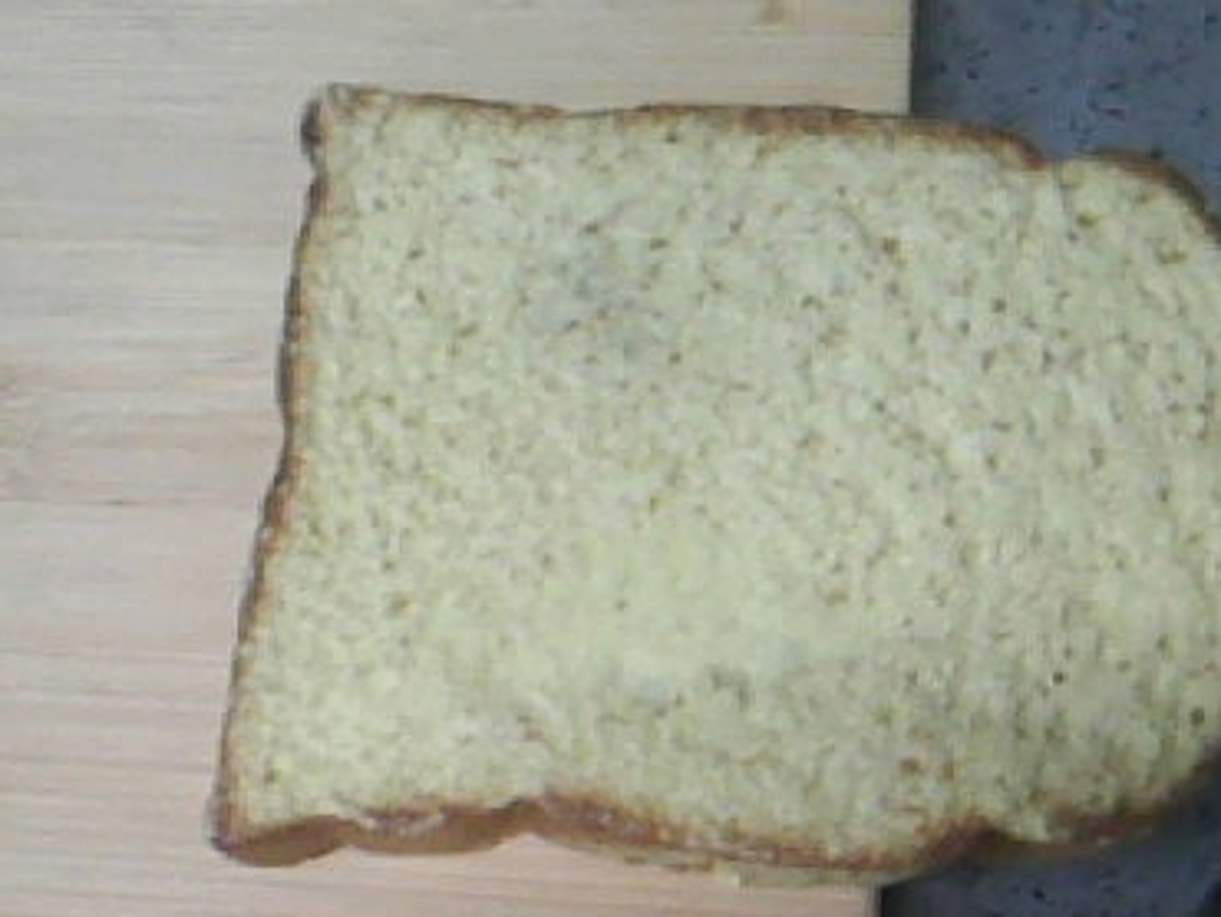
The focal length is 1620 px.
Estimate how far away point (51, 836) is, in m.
0.24
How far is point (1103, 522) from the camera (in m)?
0.22
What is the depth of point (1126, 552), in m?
0.22
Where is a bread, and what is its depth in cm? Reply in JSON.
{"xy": [777, 489], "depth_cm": 22.4}
